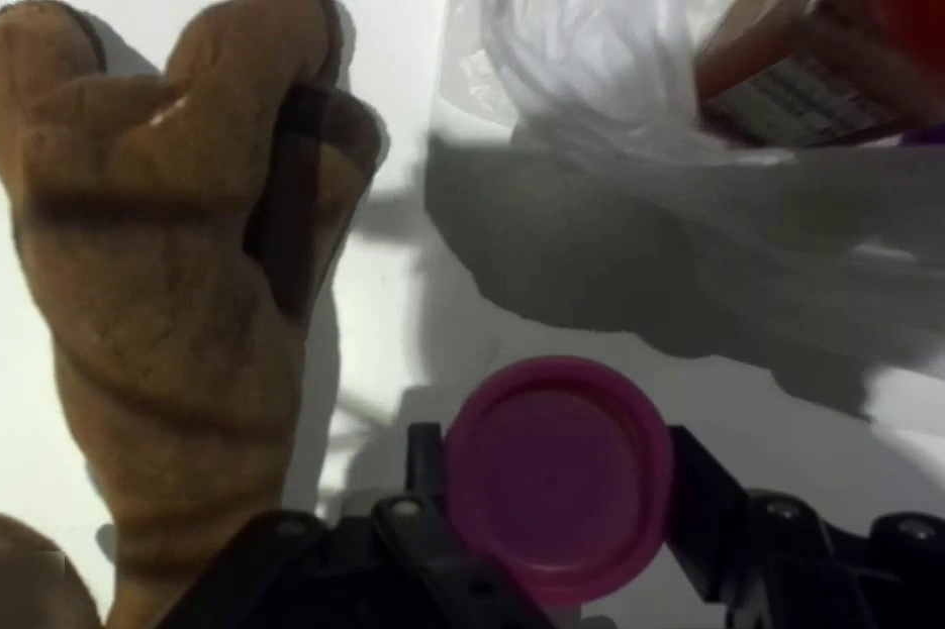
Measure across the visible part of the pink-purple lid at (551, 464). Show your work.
Physical size ≈ 4.9 cm
Opposite edges: (471, 395), (656, 553)
Size in pixels = sqrt((656 - 471)^2 + (553 - 395)^2) = 243 px
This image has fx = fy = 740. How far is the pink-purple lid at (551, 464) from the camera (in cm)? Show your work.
Distance = focal length * physical size / size in pixels = 740 * 4.9 / 243 = 14.9 cm
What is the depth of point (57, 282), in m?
0.136
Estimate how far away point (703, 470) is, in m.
0.141
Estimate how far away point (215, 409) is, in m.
0.164
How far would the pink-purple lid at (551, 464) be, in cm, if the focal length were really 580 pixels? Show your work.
Distance = focal length * physical size / size in pixels = 580 * 4.9 / 243 = 11.7 cm
